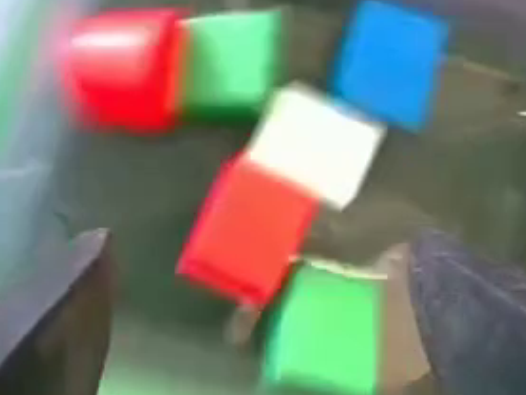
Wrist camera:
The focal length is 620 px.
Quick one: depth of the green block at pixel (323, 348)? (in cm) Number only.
19.6
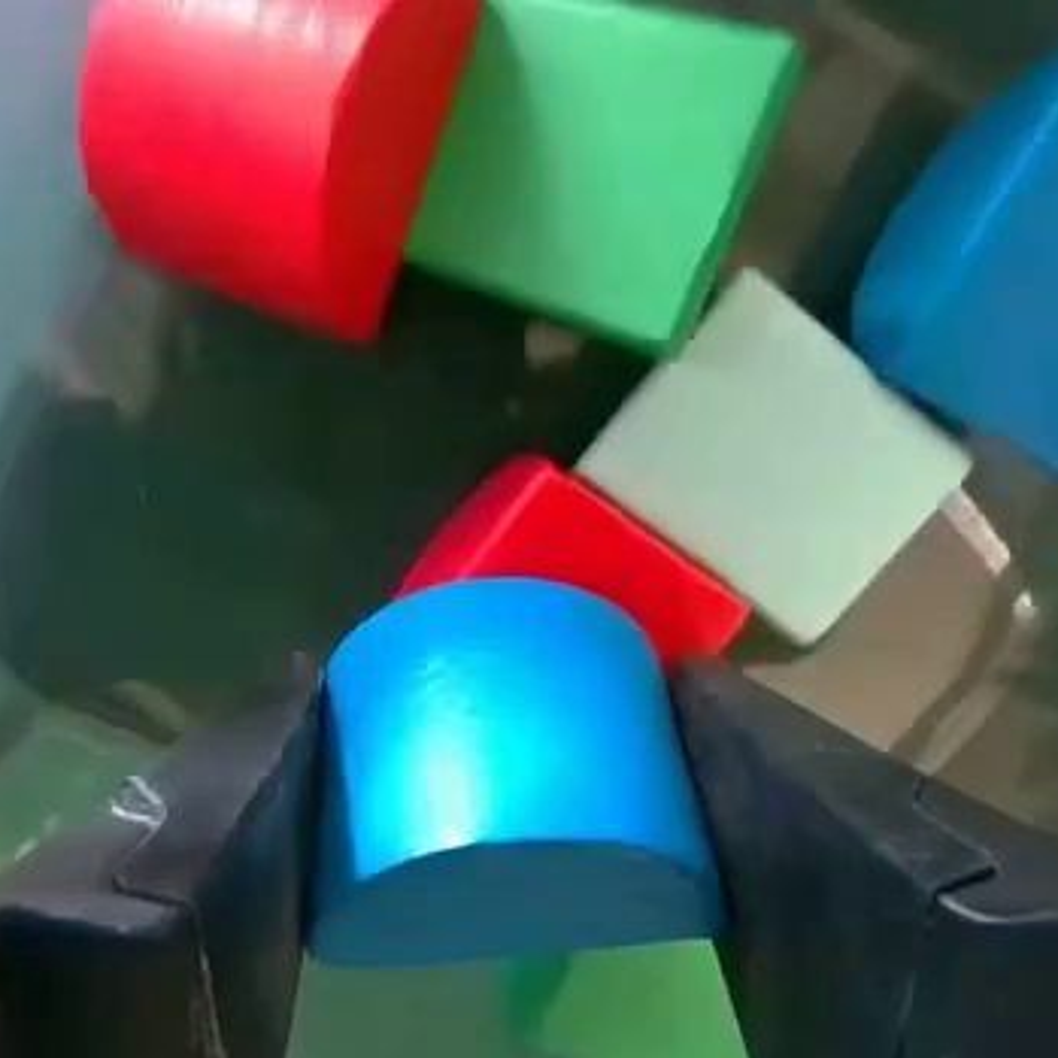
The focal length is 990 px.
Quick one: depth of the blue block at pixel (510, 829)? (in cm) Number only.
7.8
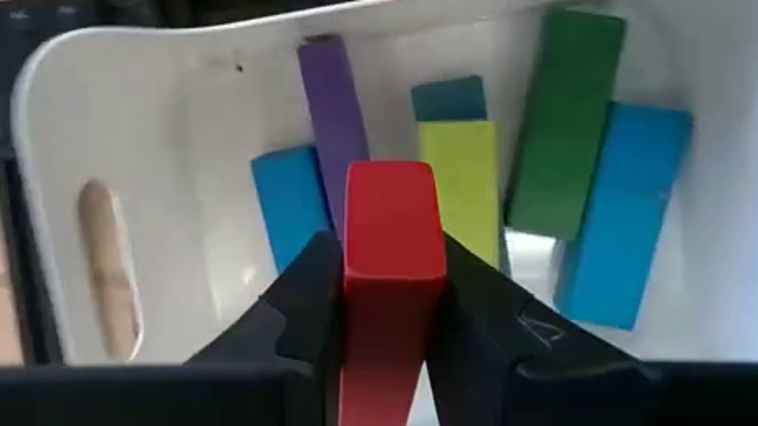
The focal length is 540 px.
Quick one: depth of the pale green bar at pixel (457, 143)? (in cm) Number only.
18.0
